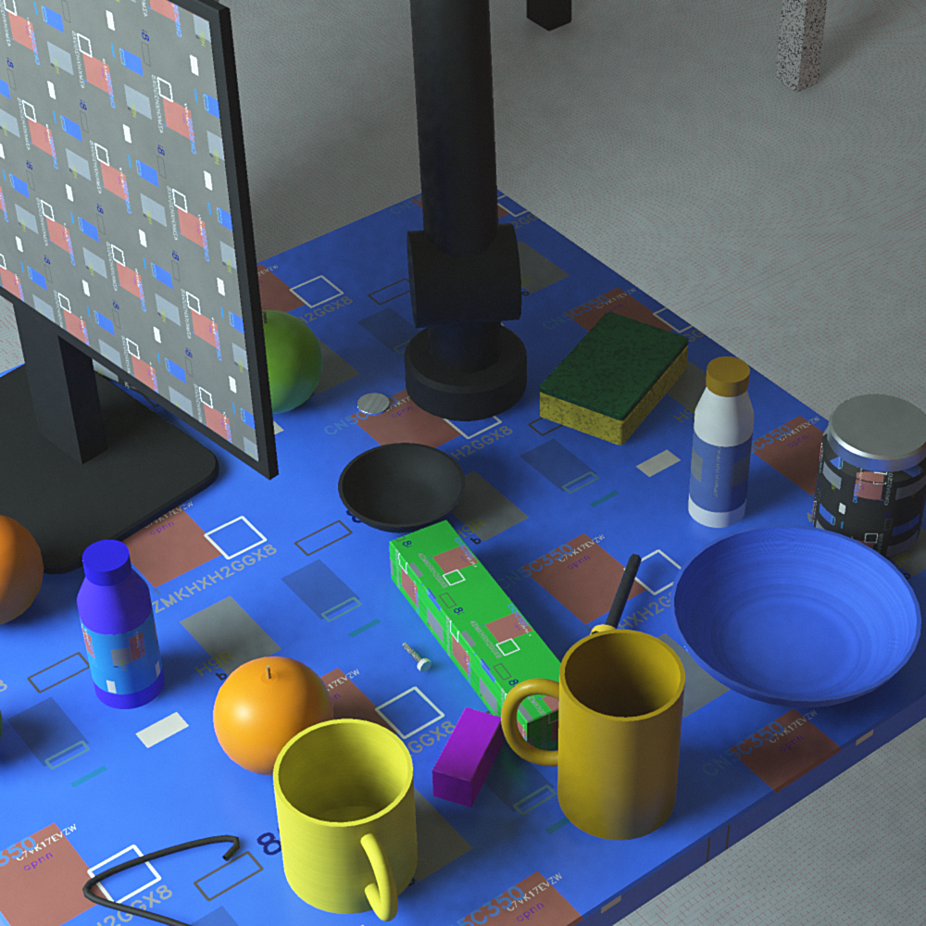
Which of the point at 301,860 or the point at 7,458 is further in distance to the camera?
the point at 7,458

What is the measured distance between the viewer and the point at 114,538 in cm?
147.0

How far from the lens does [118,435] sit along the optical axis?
1557 mm

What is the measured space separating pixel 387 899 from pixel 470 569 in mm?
296

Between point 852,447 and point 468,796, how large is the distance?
1.203 feet

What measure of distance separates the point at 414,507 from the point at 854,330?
1732 millimetres

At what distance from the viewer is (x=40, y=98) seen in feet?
4.181

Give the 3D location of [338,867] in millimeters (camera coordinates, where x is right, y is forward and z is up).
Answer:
(-74, 1194, -240)

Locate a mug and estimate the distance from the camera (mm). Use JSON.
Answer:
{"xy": [609, 753], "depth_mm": 1209}

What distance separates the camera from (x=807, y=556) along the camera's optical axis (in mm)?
1422

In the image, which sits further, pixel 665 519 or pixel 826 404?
pixel 826 404

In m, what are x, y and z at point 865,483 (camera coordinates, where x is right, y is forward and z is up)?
(0.280, 1.399, -0.015)

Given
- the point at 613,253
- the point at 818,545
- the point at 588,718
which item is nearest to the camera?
the point at 588,718

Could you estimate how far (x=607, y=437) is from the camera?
1.550 meters

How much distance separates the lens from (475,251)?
4.935 feet

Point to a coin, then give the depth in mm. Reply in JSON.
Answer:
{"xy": [373, 404], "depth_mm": 1592}

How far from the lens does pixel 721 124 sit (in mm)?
3549

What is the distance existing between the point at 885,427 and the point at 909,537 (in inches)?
3.48

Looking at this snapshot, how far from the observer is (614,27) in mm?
3821
